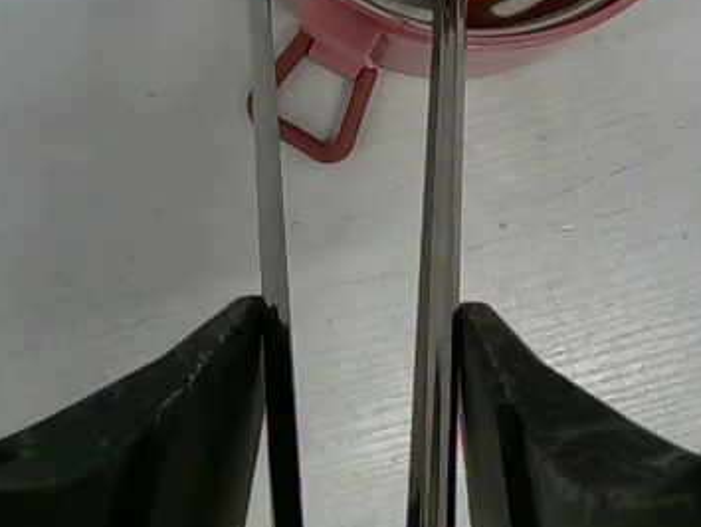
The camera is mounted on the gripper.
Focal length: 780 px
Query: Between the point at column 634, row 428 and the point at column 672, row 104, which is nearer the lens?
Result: point at column 634, row 428
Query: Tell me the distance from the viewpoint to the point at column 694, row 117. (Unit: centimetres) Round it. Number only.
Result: 27
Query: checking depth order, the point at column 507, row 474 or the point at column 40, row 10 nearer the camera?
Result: point at column 507, row 474
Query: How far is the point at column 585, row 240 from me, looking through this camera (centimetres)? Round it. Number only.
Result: 27
